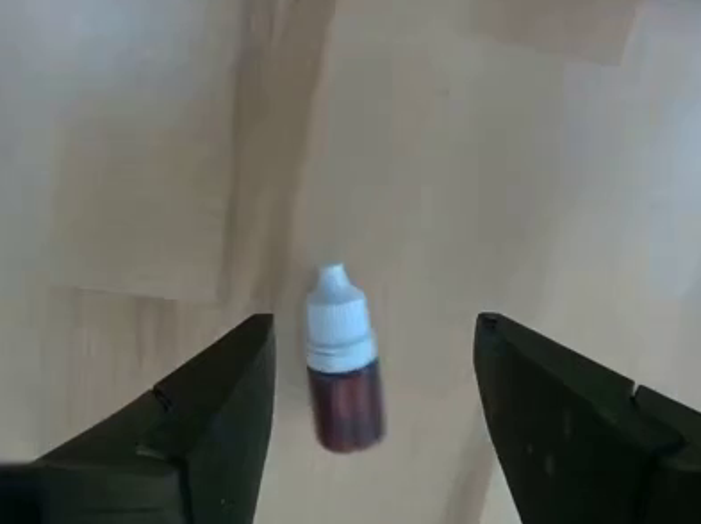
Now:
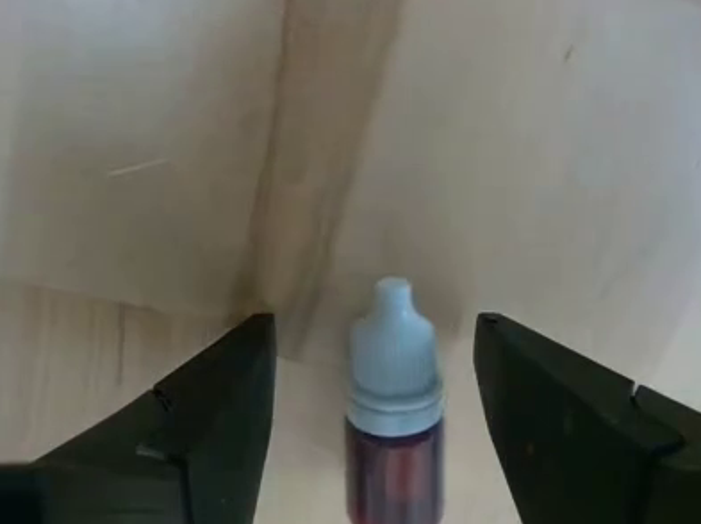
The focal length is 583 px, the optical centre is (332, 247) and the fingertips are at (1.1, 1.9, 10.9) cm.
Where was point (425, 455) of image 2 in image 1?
[363, 379]
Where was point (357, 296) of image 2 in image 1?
[307, 275]
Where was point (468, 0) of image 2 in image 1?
[366, 60]
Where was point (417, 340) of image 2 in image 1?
[350, 299]
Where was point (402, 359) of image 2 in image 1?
[344, 318]
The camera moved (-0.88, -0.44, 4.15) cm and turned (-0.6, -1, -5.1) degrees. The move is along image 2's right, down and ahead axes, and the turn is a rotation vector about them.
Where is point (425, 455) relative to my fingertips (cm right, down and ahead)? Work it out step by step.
In image 1: (363, 379)
Lens distortion: small
Corrected for the turn = (363, 379) rotated by (0.6, 1, 5.1) degrees = (362, 375)
Shift in y = 375 - 455 = -80 px
Pixels from centre = 375 - 247 = 128 px
Depth = (focal length * move down - pixels from centre * move ahead) / shift = (583 * (-0.44) - 128 * 4.15) / (-80) = (-256.52 - 531.2) / (-80) = -787.72 / (-80) = 9.8 cm
Right of the camera = (x - centre x) * depth / focal length = (425 - 332) * 9.8 / 583 = 1.6 cm
Down from the camera = (y - centre y) * depth / focal length = (455 - 247) * 9.8 / 583 = 3.5 cm
From the fingertips = (right, down, depth) - fingertips = (1.6, 3.5, 9.8) - (1.1, 1.9, 10.9) = (0.5, 1.6, -1.1) cm
Between the fingers? maybe
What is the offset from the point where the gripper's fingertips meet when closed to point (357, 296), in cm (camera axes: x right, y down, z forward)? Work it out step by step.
In image 1: (307, 275)
Lens distortion: small
Corrected for the turn = (307, 275) rotated by (0.6, 1, 5.1) degrees = (315, 267)
Shift in x = 315 - 357 = -42 px
Pixels from centre = 315 - 332 = -17 px
Depth = (focal length * move right - pixels from centre * move ahead) / shift = (583 * (-0.88) - (-17) * 4.15) / (-42) = (-513.04 - (-70.55)) / (-42) = -442.49 / (-42) = 10.5 cm
Right of the camera = (x - centre x) * depth / focal length = (357 - 332) * 10.5 / 583 = 0.5 cm
Down from the camera = (y - centre y) * depth / focal length = (296 - 247) * 10.5 / 583 = 0.9 cm
From the fingertips = (right, down, depth) - fingertips = (0.5, 0.9, 10.5) - (1.1, 1.9, 10.9) = (-0.6, -1.0, -0.4) cm
Between the fingers? maybe
